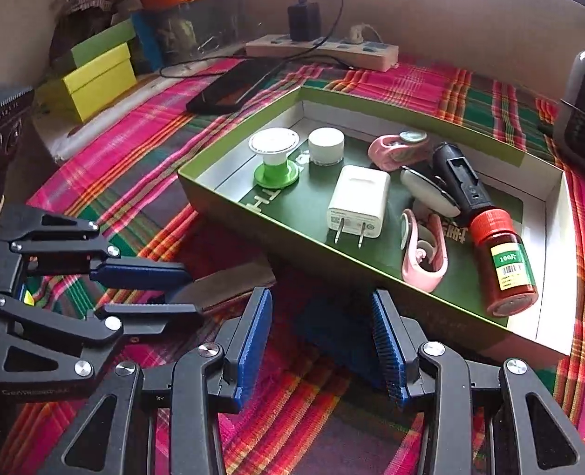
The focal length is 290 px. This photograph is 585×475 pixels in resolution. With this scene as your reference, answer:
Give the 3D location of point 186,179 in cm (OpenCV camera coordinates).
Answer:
(-6.6, -3.5, 16.6)

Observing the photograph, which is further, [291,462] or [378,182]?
[378,182]

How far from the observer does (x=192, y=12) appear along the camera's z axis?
413mm

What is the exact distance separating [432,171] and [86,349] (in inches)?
9.30

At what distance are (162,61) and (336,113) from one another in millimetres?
501

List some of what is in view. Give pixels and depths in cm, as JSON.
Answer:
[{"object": "white charger", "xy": [359, 201], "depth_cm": 15.9}, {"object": "dark blue block", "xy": [343, 334], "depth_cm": 12.5}, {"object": "red-capped bottle", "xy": [506, 260], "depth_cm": 11.3}, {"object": "black torch", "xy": [459, 180], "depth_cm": 15.9}, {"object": "white round cap", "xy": [327, 145], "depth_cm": 20.0}]

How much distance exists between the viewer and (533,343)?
0.08 metres

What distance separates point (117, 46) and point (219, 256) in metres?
0.51

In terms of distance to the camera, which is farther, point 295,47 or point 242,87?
point 295,47

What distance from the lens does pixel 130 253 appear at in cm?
18.7

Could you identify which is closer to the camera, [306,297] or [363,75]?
[306,297]

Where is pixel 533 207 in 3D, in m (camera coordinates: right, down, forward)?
(0.185, -0.021, 0.163)

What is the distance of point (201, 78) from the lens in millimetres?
392

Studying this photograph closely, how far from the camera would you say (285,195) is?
19.8 cm

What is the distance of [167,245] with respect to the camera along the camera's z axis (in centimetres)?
18.7

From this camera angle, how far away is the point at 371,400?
0.12 metres

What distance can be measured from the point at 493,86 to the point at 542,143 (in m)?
0.15

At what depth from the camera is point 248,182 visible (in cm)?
21.1
